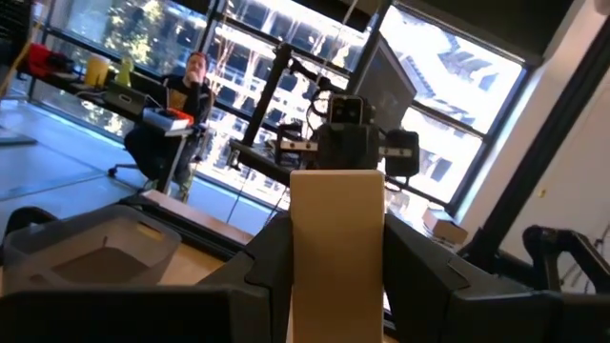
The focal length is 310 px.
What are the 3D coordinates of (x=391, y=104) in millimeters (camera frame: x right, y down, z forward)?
(323, -271, 1195)

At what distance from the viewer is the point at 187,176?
2613 millimetres

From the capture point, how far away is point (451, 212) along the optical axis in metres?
3.55

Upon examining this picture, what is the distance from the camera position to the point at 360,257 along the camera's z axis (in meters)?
0.09

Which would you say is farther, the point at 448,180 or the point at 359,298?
the point at 448,180

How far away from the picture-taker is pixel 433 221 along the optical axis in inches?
132.57

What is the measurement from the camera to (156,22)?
10.895ft

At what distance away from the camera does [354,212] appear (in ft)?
0.30

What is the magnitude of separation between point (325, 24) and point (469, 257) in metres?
3.20

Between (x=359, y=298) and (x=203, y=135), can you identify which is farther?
(x=203, y=135)

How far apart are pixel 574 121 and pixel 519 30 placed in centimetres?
331.3

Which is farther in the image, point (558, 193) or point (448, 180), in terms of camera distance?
point (448, 180)

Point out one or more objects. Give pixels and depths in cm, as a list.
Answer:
- pale tan block (335, 256): 9.2 cm

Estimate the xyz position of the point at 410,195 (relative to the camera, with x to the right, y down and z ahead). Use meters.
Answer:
(1.202, 0.254, 3.614)

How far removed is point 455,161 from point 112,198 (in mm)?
3457

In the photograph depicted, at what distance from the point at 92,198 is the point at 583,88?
9.220 ft

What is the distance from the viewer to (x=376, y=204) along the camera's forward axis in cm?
9.2

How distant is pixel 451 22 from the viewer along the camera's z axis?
315.8cm
